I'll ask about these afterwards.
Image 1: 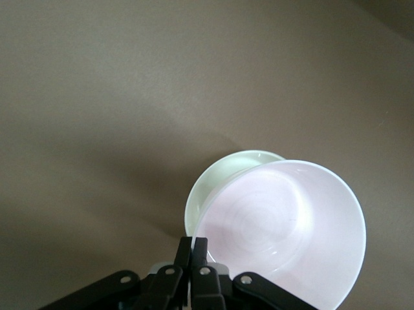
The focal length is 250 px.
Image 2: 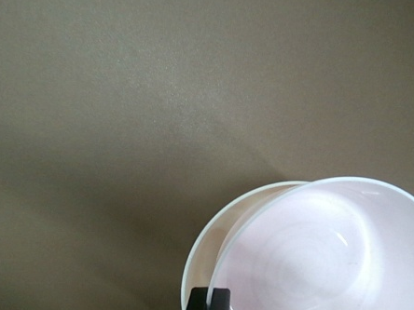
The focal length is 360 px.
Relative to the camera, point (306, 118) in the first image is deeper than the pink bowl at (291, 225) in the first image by 6 cm.
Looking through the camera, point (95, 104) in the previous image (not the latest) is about 22 cm away.
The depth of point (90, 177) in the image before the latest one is 23 cm.
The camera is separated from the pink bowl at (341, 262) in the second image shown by 19 cm.
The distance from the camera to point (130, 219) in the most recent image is 21 cm.
